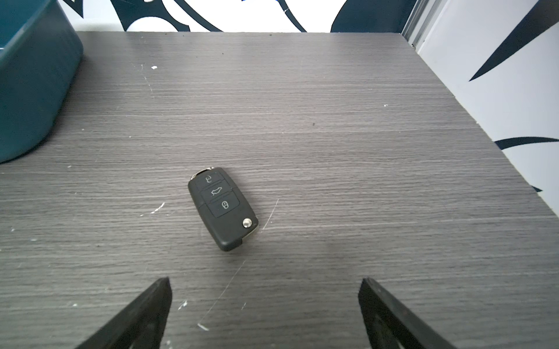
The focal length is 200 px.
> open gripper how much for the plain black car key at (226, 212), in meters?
0.034 m
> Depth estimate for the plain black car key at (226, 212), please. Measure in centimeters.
14.7 cm
